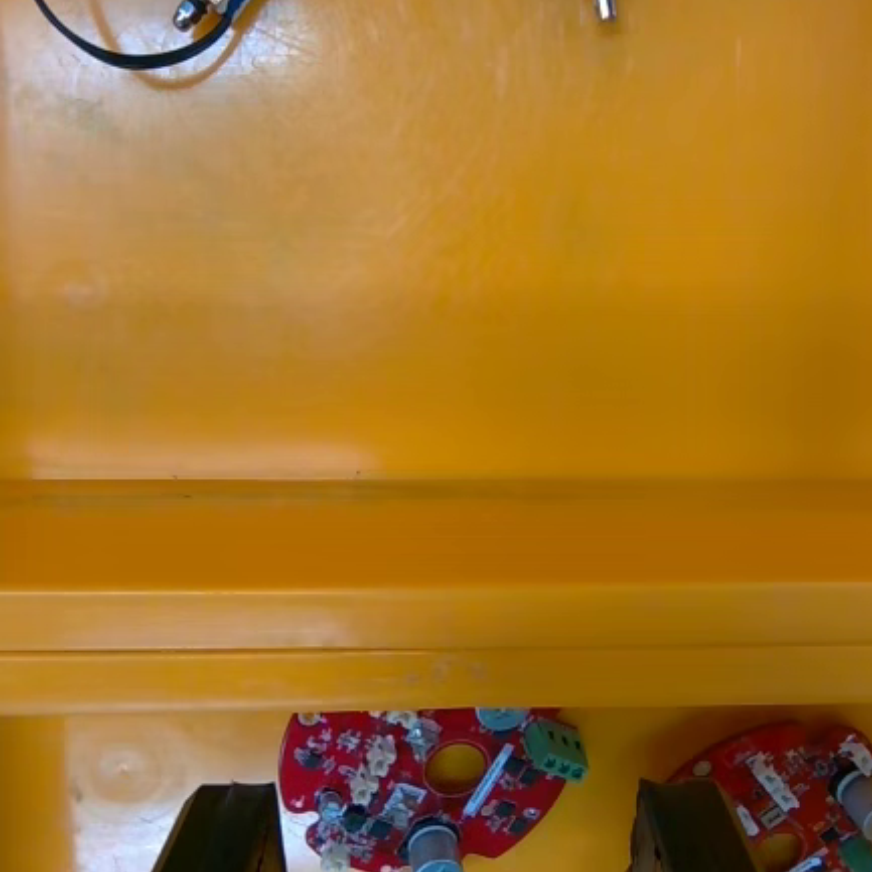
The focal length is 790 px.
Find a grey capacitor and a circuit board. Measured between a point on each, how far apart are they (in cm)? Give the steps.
Grey capacitor: pixel (433, 858), depth: about 23.5 cm
Circuit board: pixel (770, 782), depth: about 23.7 cm
Difference across the image: about 10.4 cm
Depth difference = 23.7 - 23.5 = 0.2 cm
Straight-line distance = sqrt(difference across the image^2 + depth difference^2) = sqrt(10.4^2 + 0.2^2) = 10.4 cm
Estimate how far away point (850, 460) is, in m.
0.24
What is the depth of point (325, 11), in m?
0.20
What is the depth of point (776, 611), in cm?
17.6
